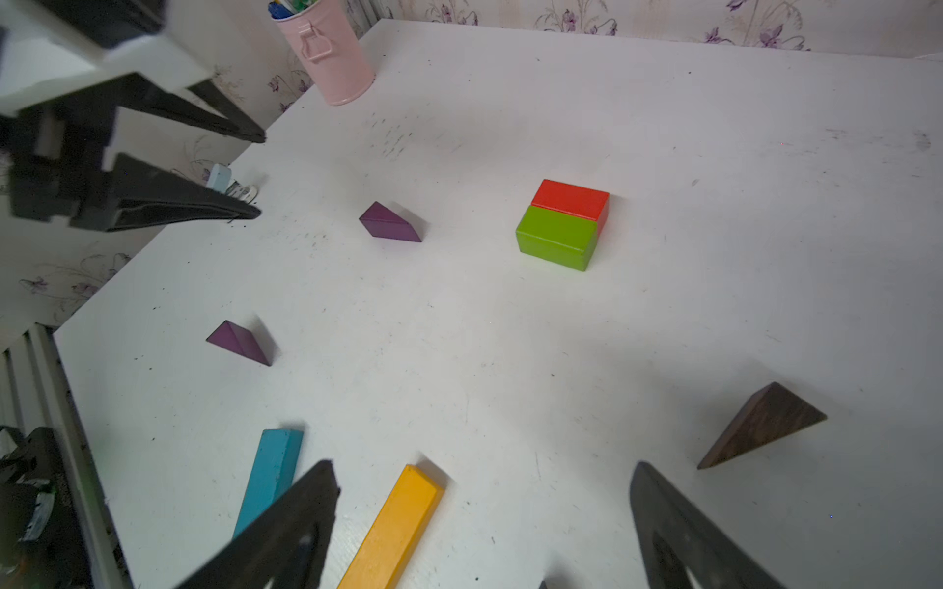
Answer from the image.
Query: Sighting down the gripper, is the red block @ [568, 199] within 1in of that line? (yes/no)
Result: No.
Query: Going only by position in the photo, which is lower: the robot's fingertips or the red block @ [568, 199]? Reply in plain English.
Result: The robot's fingertips are lower in the photo.
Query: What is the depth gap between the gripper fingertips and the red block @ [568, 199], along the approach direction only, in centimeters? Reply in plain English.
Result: To be level with the red block @ [568, 199], the gripper must still advance 22cm.
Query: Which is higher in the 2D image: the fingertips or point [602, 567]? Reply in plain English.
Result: The fingertips are higher in the 2D image.
